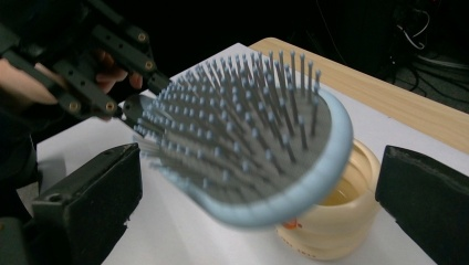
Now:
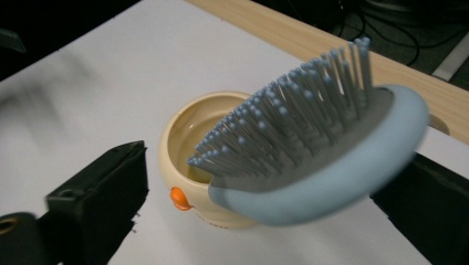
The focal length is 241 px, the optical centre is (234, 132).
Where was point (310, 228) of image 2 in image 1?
out of view
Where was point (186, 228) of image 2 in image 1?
[273, 253]
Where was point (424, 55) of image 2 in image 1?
out of view
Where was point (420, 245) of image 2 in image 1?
on the gripper
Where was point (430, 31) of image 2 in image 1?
out of view
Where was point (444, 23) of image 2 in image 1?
out of view
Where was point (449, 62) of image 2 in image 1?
out of view
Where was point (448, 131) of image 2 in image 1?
out of view
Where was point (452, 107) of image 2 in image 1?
out of view
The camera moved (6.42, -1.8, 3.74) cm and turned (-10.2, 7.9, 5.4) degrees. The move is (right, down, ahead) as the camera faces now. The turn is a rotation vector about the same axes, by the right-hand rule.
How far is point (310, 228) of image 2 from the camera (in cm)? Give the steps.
In image 1: out of view, so can't triangulate
Estimated depth ≈ 22.8 cm
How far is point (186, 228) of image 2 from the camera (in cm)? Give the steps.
In image 1: (273, 253)
Lens distortion: small
Without the rotation = (273, 253) rotated by (10.2, -7.9, -5.4) degrees = (246, 200)
Shift in x = 246 − 186 = 60 px
Pixels from centre = 246 − 234 = 12 px
Depth = (focal length × move right − pixels from centre × move ahead) / shift = (241 × 6.42 − 12 × 3.74) / 60 = (1547.22 − 44.88) / 60 = 1502.34 / 60 = 25.0 cm
